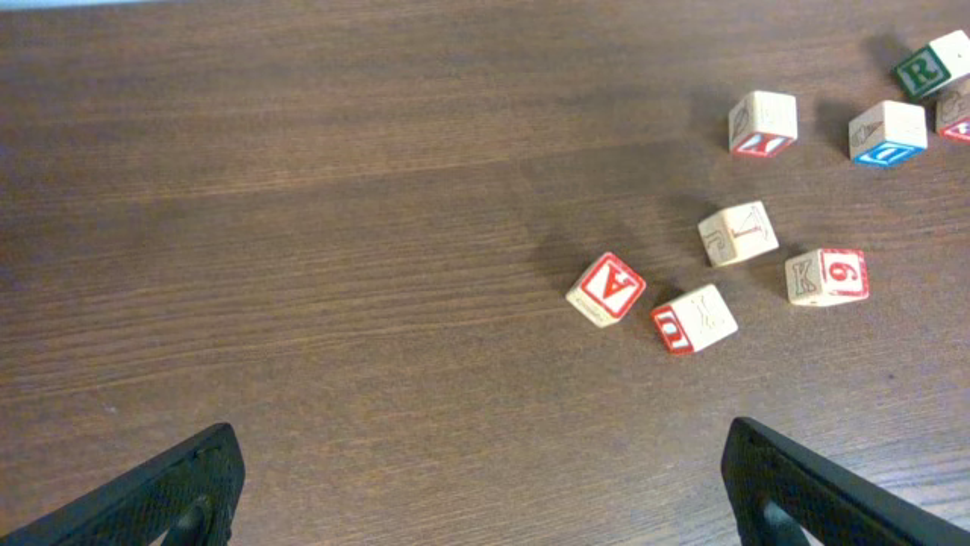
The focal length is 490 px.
1. Now find how far the blue-marked cube at pixel (887, 131) is from the red-lettered block at pixel (608, 288).
(A) 109 millimetres
(B) 228 millimetres
B
2. How wide is the red-lettered block at pixel (608, 288) from the gripper's point of view?
(A) 16 millimetres
(B) 32 millimetres
B
3. Of the red-lettered block at pixel (608, 288) and the blue-marked cube at pixel (887, 131), which one is farther from the camera?
(A) the blue-marked cube
(B) the red-lettered block
A
